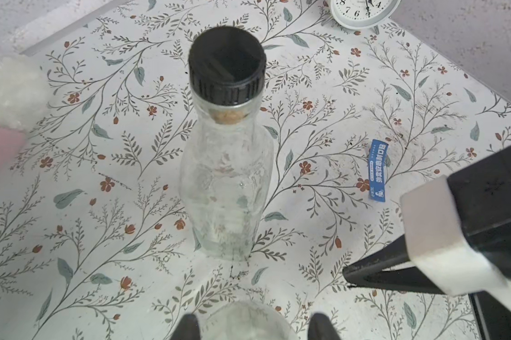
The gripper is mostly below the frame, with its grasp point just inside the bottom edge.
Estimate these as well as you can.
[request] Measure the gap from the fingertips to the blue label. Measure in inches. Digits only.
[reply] 13.3
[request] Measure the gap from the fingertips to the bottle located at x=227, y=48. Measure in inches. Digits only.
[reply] 3.5
